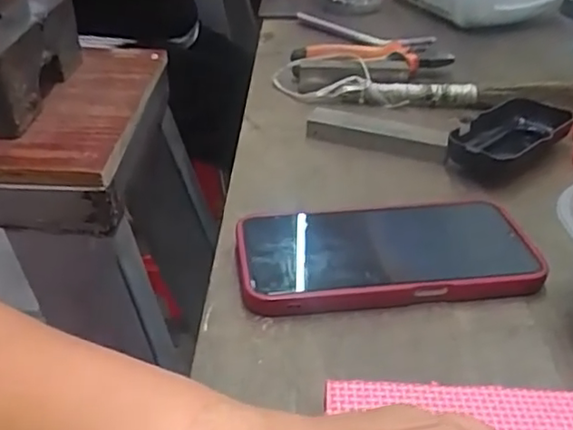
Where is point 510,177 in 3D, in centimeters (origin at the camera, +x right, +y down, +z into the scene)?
(16.1, -2.7, 44.9)

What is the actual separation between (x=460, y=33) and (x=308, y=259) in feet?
1.610

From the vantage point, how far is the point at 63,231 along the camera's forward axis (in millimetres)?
551

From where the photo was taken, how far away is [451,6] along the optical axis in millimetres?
725

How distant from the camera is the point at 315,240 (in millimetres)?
360

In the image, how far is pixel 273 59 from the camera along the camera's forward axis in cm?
64.3

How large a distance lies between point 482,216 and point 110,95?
1.379 ft

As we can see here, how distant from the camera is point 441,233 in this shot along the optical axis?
1.208ft

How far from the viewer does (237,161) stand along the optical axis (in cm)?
46.7

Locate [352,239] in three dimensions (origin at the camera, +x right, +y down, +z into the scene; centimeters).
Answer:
(3.9, 1.5, 36.4)

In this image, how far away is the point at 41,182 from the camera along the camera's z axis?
1.705 ft

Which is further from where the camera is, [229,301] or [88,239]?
[88,239]

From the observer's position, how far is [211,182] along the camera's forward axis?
104.7cm

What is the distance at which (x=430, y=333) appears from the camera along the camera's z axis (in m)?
0.321

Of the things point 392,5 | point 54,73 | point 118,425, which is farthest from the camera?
point 392,5

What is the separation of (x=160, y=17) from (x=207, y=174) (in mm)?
311

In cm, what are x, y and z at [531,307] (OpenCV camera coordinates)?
(13.2, 5.0, 33.8)

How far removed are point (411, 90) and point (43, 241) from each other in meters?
0.359

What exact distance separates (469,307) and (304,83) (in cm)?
30.2

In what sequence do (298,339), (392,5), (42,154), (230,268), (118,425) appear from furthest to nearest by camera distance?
(392,5)
(42,154)
(230,268)
(298,339)
(118,425)

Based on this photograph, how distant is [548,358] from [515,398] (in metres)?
0.055

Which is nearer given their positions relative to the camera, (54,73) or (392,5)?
(54,73)

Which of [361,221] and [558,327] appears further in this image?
[361,221]
